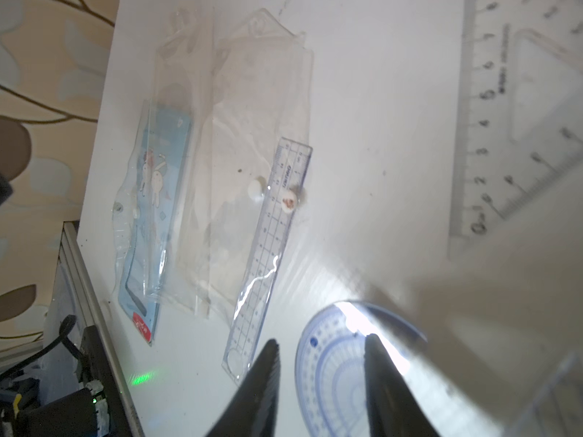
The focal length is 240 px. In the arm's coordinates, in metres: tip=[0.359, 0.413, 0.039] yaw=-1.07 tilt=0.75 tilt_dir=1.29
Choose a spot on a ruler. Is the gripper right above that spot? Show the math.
Ruler: pixel (293, 155)
Spot straight below the gripper: (353, 325)
Error right in the image ~ -0.038 m
Error up in the image ~ 0.085 m
Image right, in the arm's axes = (cos(yaw), sin(yaw)) = (cos(-1.07), sin(-1.07)) = (0.480, -0.877)
Image up, in the arm's axes = (-sin(yaw), cos(yaw)) = (0.877, 0.480)
Move = error right * image right + error up * image up = -0.038 * (0.480, -0.877) + 0.085 * (0.877, 0.480) = (0.056, 0.074) m
Goal = tip + move = (0.359, 0.413) + (0.056, 0.074) = (0.415, 0.487) m
Distance to move = sqrt(0.056**2 + 0.074**2) = 0.093 m
Lined up (within 0.02 m)? 0.093 >= 0.02, so no
